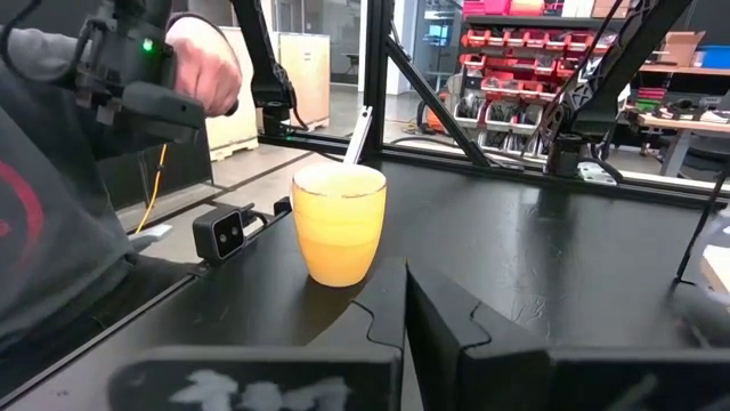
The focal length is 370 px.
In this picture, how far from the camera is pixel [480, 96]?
Pixel [480, 96] sits about 213 centimeters away.

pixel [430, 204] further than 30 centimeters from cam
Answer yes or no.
Yes

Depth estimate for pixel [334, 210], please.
It's 31 centimeters away.

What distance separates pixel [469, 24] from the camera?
It's 200 centimeters away.

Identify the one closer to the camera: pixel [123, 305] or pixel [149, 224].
Pixel [123, 305] is closer to the camera.

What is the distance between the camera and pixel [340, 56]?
It's about 482 centimeters away.

